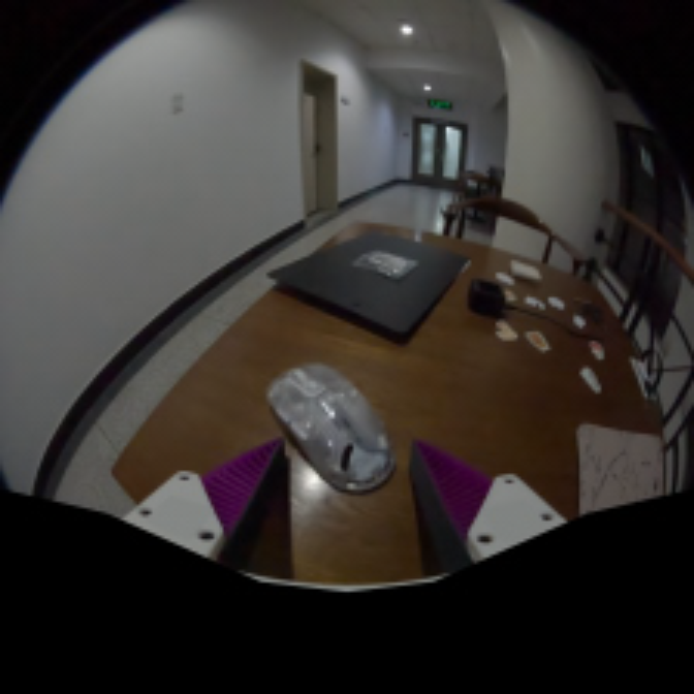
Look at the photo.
If I'm looking through this camera, how far away is the grey mouse?

about 0.188 meters

I'm about to grab the grey mouse. How wide is it?

about 0.060 meters

